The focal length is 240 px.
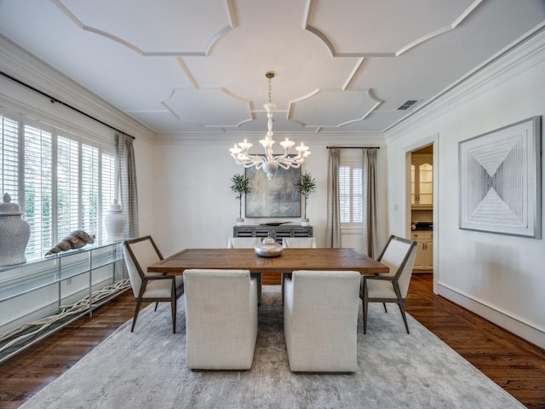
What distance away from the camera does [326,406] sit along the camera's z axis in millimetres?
1538

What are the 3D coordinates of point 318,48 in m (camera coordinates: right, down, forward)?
(0.42, -1.43, 2.21)

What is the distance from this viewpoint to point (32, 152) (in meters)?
2.51

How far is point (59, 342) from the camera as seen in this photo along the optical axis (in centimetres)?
229

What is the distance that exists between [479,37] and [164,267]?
342 cm

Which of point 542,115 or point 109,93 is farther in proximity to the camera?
point 109,93

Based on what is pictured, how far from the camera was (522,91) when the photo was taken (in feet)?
7.67

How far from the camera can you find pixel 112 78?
9.01ft

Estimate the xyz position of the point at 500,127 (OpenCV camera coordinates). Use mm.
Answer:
(2420, -819, 2549)

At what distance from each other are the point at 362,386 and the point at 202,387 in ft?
3.76

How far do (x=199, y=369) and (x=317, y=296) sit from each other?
1.11 metres

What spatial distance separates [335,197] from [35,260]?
449 centimetres

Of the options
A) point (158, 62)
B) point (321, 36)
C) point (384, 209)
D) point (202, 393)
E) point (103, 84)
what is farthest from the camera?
point (384, 209)

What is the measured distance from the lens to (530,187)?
2.23 meters

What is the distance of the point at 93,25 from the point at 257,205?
359 cm

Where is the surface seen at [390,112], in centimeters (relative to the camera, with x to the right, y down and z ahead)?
(187, -145, 381)

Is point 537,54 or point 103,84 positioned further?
point 103,84

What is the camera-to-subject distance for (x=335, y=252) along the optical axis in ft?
9.27

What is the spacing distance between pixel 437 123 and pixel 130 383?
4.63 meters

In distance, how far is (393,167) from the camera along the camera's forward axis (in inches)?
188

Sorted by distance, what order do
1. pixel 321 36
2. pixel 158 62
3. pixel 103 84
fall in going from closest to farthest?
1. pixel 321 36
2. pixel 158 62
3. pixel 103 84

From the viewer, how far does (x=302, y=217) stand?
5004 millimetres
